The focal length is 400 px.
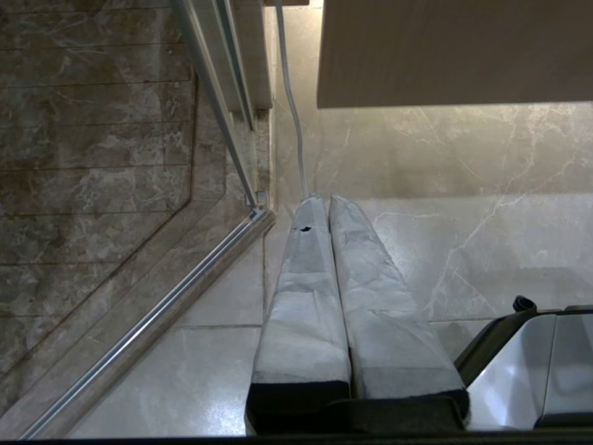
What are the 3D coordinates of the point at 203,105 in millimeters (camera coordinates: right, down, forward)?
(-136, -170, 584)

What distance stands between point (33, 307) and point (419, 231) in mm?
509

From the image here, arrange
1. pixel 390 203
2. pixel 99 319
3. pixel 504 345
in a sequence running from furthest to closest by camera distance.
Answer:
pixel 390 203, pixel 99 319, pixel 504 345

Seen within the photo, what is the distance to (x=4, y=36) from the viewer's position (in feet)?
2.006

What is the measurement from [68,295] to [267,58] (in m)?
0.379

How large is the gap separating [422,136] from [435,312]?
9.81 inches

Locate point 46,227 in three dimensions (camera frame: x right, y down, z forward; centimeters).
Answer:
(-33.1, 0.6, 52.5)

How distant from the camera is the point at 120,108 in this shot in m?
0.579

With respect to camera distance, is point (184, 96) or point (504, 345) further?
point (184, 96)

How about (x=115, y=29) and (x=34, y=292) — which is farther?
(x=115, y=29)

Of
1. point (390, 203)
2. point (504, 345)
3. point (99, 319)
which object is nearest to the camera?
point (504, 345)

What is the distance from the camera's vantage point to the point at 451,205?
1.830 ft

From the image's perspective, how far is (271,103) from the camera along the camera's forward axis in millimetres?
552

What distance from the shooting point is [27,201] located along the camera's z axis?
0.535 metres

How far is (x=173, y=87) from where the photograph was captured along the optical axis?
590 millimetres

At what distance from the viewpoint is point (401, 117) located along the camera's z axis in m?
0.592

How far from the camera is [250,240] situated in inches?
20.91

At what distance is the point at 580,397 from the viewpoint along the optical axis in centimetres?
30.5

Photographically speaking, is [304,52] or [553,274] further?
[304,52]

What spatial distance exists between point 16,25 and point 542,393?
81.9cm

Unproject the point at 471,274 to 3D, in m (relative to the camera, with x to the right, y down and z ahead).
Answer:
(0.231, 0.069, 0.533)

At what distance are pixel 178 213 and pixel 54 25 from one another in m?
0.372

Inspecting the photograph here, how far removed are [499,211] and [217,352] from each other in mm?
421
